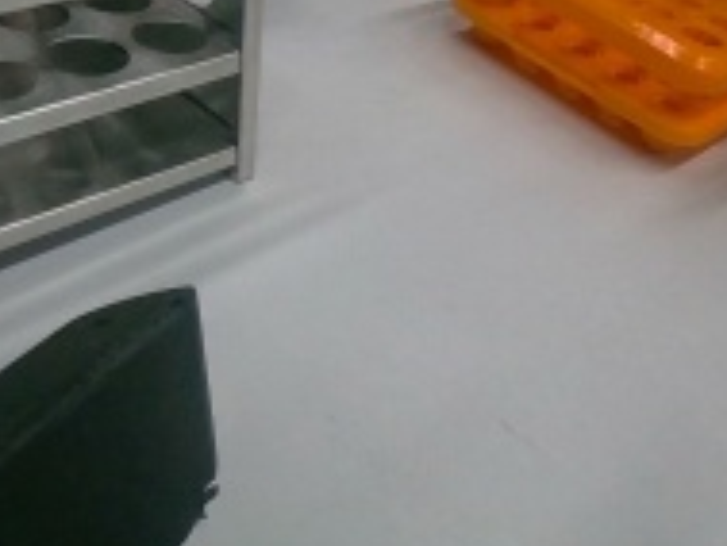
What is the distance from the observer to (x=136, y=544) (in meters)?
0.08

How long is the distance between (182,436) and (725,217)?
24.8 cm

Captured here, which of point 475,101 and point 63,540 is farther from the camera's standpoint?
point 475,101

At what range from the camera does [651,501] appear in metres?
0.19

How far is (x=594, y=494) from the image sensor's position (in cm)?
19.1

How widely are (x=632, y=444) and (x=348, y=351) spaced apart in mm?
76

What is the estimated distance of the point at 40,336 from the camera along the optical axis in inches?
8.24

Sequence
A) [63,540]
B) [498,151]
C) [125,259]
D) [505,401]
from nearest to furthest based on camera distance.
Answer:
1. [63,540]
2. [505,401]
3. [125,259]
4. [498,151]

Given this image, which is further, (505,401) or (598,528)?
(505,401)

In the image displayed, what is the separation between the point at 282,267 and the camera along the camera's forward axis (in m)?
0.24

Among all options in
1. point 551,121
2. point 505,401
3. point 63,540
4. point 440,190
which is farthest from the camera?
point 551,121

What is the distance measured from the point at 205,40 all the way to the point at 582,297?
0.13 m

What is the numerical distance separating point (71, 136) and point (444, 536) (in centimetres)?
13.5

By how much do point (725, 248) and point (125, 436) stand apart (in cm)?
24.0

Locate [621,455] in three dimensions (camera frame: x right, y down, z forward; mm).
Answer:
(64, 46, 200)

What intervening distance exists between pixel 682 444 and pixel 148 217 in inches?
6.15

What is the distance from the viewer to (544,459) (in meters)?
0.20

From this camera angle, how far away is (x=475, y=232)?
259 mm

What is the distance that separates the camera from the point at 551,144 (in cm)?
30.3

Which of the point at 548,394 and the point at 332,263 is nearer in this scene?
the point at 548,394

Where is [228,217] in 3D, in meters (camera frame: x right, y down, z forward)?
(-0.036, -0.016, 0.249)

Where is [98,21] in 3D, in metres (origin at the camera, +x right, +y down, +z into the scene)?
(-0.066, -0.065, 0.231)

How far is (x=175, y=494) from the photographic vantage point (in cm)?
8.6
